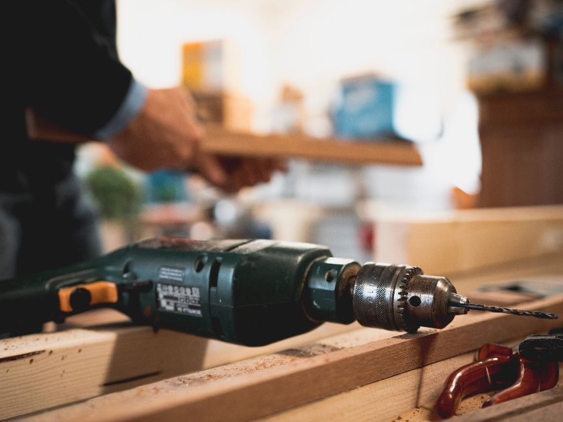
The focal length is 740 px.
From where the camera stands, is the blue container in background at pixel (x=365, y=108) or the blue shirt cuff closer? blue shirt cuff
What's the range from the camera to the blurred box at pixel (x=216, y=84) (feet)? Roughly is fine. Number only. 5
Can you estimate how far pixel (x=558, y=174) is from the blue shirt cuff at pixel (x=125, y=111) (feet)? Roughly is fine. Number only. 7
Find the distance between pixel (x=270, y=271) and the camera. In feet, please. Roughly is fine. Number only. 3
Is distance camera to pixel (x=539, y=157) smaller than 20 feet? yes
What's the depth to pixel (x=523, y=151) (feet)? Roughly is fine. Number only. 9
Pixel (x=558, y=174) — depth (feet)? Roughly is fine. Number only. 9
